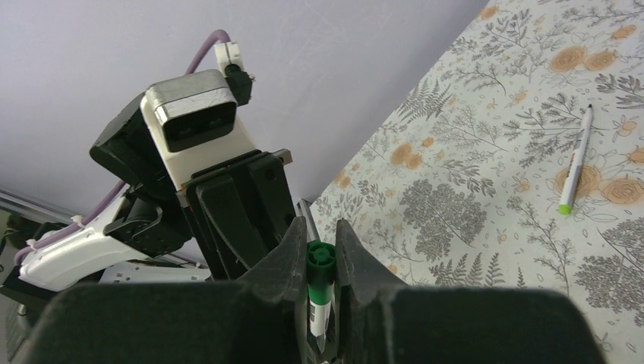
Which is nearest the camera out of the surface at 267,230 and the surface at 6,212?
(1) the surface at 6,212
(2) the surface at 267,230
(2) the surface at 267,230
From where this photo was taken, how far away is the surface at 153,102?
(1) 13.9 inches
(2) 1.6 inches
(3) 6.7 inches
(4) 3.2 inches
(3) 6.7 inches
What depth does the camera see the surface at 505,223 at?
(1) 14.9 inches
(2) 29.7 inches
(1) 14.9 inches
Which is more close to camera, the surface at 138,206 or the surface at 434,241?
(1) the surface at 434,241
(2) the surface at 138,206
(2) the surface at 138,206
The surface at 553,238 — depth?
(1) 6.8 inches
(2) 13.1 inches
(2) 13.1 inches
